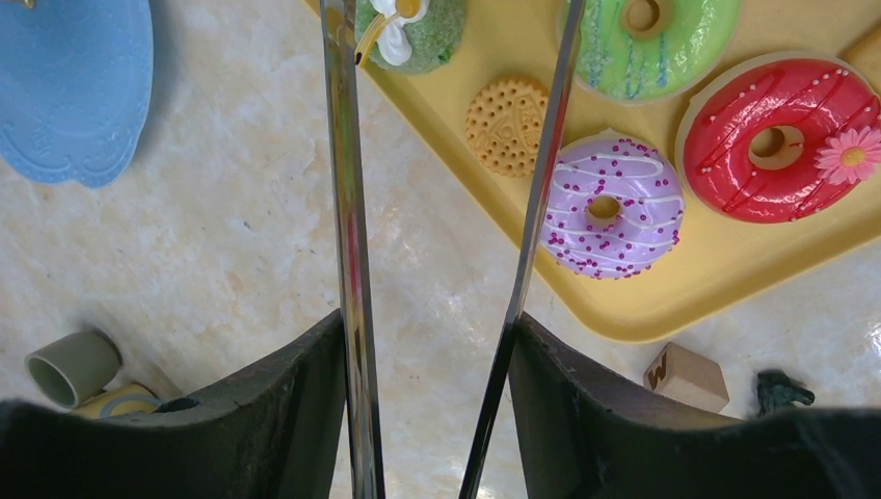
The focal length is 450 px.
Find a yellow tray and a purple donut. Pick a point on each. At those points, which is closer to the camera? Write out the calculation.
Yellow tray: at (732, 259), depth ≈ 22.0 cm
Purple donut: at (613, 174), depth ≈ 19.3 cm
Compare the depths: 19.3 < 22.0
Answer: purple donut
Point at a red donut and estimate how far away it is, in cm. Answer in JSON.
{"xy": [797, 94], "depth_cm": 16.1}
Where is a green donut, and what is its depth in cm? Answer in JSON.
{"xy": [432, 33], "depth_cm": 20.1}
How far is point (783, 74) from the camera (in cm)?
16.2
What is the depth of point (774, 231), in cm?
20.9
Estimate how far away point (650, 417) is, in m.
0.06
